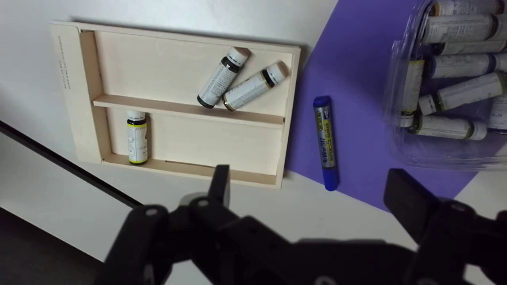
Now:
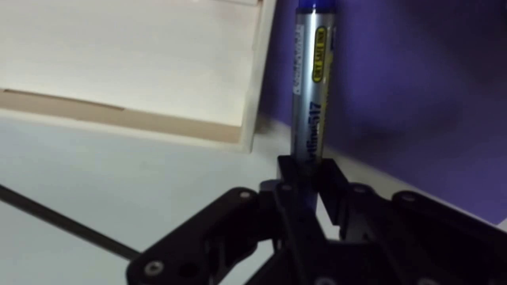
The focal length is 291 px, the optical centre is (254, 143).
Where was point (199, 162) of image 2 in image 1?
[254, 193]
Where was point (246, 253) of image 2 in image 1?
on the gripper
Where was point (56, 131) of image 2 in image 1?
[183, 179]
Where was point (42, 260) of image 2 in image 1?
hidden
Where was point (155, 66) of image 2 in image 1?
[235, 149]
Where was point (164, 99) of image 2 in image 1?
[238, 163]
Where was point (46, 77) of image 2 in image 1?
[185, 155]
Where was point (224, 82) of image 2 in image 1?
[267, 155]
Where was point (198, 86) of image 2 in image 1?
[255, 157]
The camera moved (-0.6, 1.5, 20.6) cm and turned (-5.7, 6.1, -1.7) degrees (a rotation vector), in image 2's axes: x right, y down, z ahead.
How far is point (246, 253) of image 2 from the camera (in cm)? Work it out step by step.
Match in image 1: it moves with the camera, so can't triangulate
Depth ≈ 12.1 cm
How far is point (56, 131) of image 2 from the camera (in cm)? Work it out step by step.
Match in image 1: (183, 179)
Lens distortion: small
Corrected for the turn = (183, 179) rotated by (5.7, -6.1, 1.7) degrees = (149, 148)
Parallax in x = 149 - 56 = 93 px
Pixels from centre = 149 - 254 = -105 px
Depth = (focal length · move right - pixels from centre · move ahead) / parallax = (291 · (-0.6) - (-105) · 20.6) / 93 = (-174.6 - (-2163)) / 93 = 1988.4 / 93 = 21.4 cm
